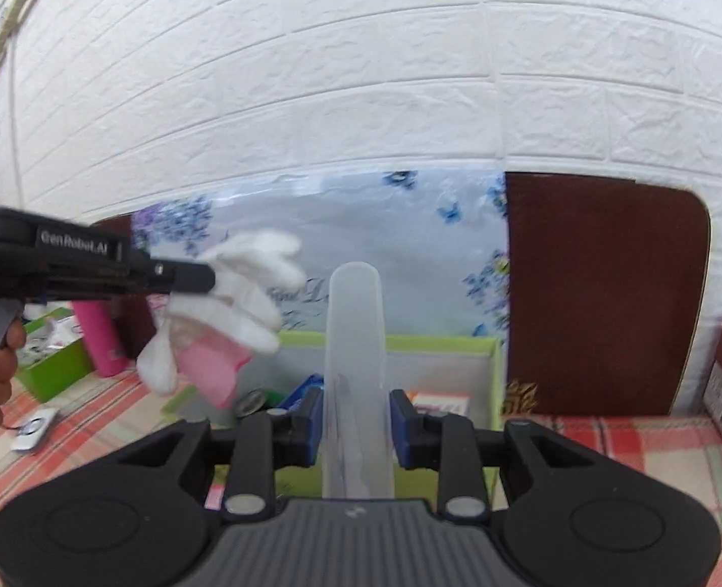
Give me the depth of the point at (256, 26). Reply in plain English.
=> The distance between the lens and the point at (256, 26) is 328 millimeters.
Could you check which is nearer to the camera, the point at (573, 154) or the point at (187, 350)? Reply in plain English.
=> Checking the point at (573, 154) against the point at (187, 350), the one with less depth is the point at (187, 350).
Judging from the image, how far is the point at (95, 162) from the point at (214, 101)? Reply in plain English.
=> The segment joining the point at (95, 162) and the point at (214, 101) has a length of 288 millimeters.
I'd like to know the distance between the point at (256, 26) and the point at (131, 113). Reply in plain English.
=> The direct distance between the point at (256, 26) and the point at (131, 113) works out to 241 millimeters.
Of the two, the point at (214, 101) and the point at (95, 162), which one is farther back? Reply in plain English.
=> Out of the point at (214, 101) and the point at (95, 162), the one further from the camera is the point at (95, 162).
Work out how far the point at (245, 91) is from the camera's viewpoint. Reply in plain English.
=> The range from the camera to the point at (245, 91) is 363 millimeters.
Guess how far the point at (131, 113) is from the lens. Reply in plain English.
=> The point at (131, 113) lies at roughly 424 millimeters from the camera.
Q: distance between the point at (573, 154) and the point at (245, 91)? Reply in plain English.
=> The Euclidean distance from the point at (573, 154) to the point at (245, 91) measures 344 millimeters.
